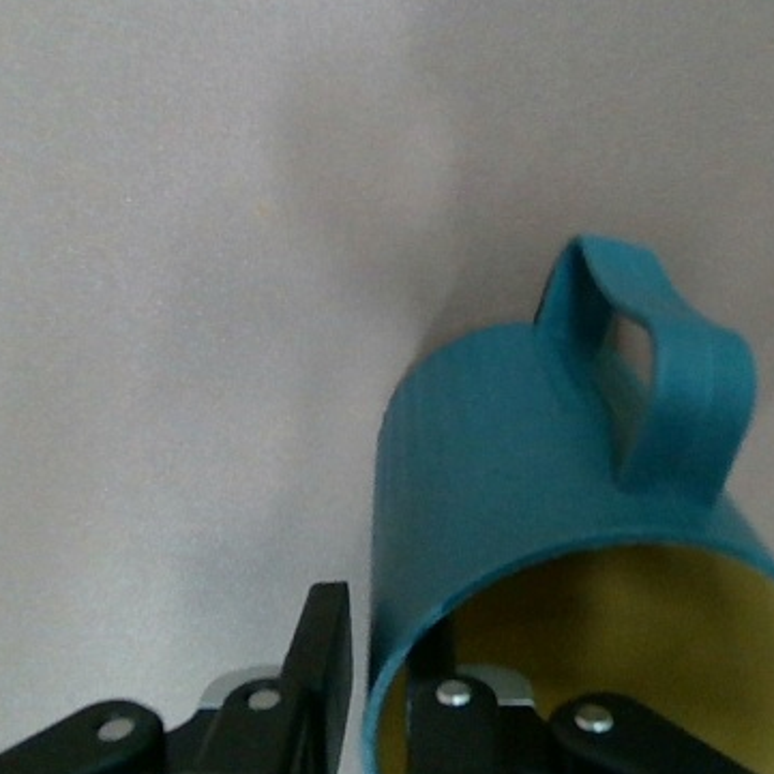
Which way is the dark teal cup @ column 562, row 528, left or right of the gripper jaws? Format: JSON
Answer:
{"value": "right"}
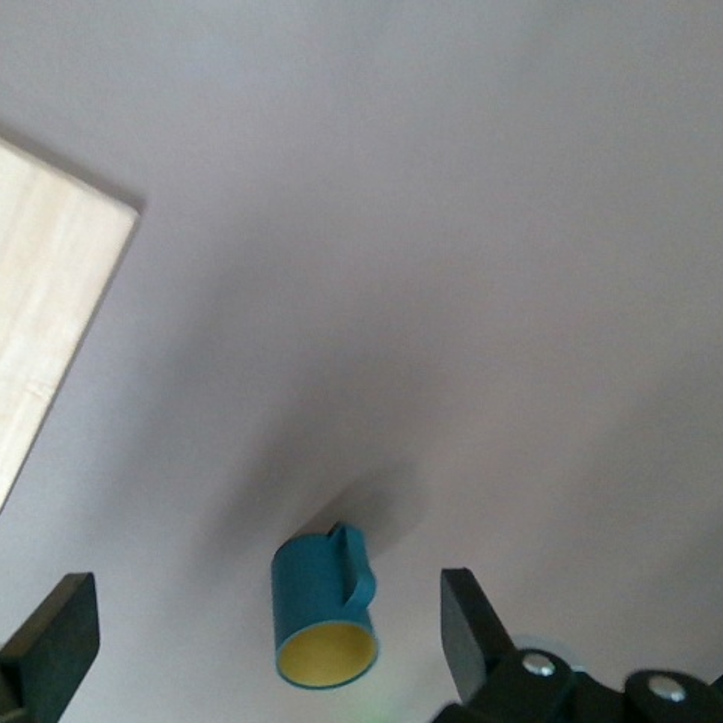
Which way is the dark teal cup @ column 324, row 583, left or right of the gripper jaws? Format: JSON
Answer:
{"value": "right"}
